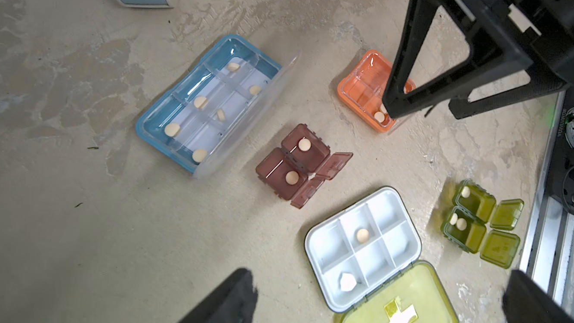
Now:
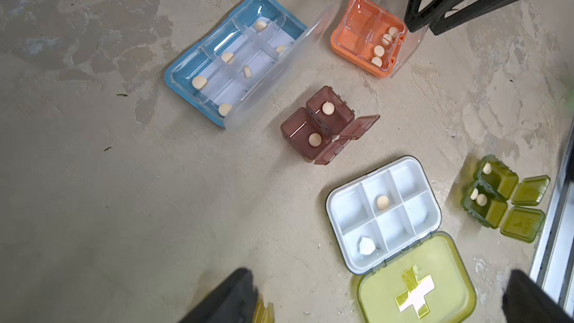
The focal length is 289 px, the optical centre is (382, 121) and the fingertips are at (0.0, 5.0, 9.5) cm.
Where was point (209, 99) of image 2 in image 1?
[183, 145]
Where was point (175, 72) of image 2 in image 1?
[147, 122]
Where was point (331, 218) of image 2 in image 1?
[311, 256]
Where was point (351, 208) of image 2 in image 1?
[331, 244]
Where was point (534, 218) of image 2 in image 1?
[510, 243]
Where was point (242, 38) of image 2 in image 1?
[215, 81]
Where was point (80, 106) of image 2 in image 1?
[49, 162]
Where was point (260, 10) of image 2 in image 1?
[233, 51]
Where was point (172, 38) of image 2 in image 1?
[144, 85]
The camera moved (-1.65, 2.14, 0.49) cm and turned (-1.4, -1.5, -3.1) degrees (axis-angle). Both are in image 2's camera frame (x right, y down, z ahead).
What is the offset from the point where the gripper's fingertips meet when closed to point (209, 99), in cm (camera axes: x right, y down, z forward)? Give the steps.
Same point in image 1: (183, 145)
Lens distortion: small, but non-square pixels can throw off triangulation
Depth ≈ 23.5 cm
Right of the camera = (x − centre x) × depth ÷ focal length = (209 − 382) × 23.5 ÷ 289 = -14.1 cm
Down from the camera = (y − centre y) × depth ÷ focal length = (99 − 121) × 23.5 ÷ 289 = -1.8 cm
Offset = (right, down, depth) − fingertips = (-14.1, -1.8, 23.5) − (0.0, 5.0, 9.5) = (-14.1, -6.8, 14.0) cm
Between the fingers? no
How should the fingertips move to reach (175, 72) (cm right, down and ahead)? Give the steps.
Same point in image 1: (147, 122)
Lens distortion: small, but non-square pixels can throw off triangulation
Depth ≈ 22.7 cm
Right of the camera ≈ -16.2 cm
Down from the camera ≈ -3.6 cm
Offset = (right, down, depth) − fingertips = (-16.2, -3.6, 22.7) − (0.0, 5.0, 9.5) = (-16.2, -8.6, 13.2) cm
Between the fingers? no
